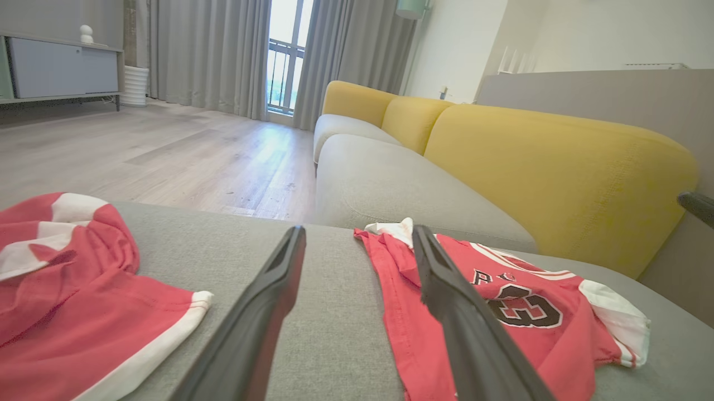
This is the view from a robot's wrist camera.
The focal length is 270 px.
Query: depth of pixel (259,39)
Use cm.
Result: 310
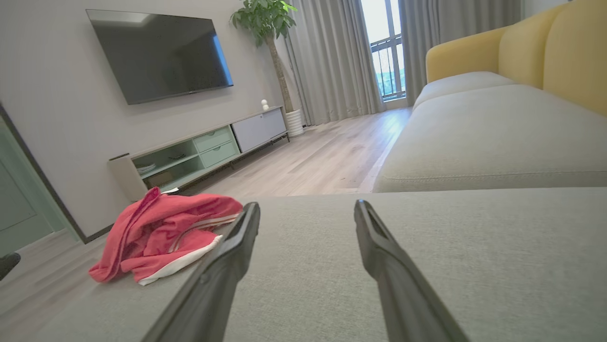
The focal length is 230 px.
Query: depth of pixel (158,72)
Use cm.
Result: 208
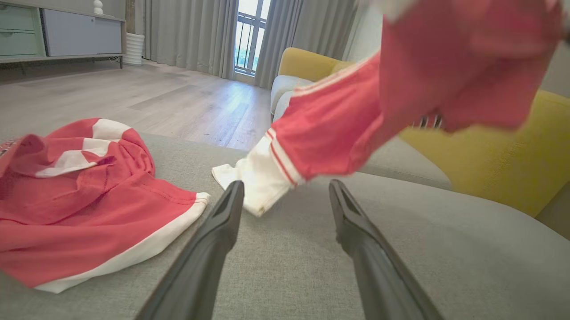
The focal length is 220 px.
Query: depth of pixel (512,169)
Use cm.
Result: 62
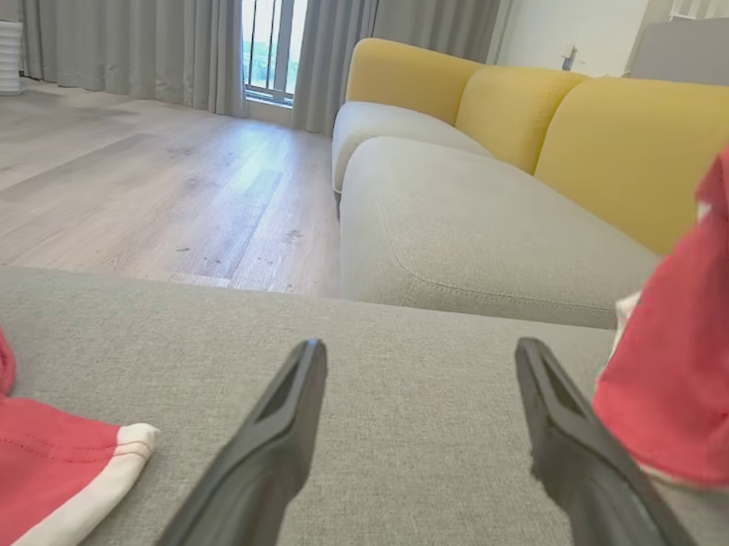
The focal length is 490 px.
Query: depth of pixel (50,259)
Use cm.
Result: 118
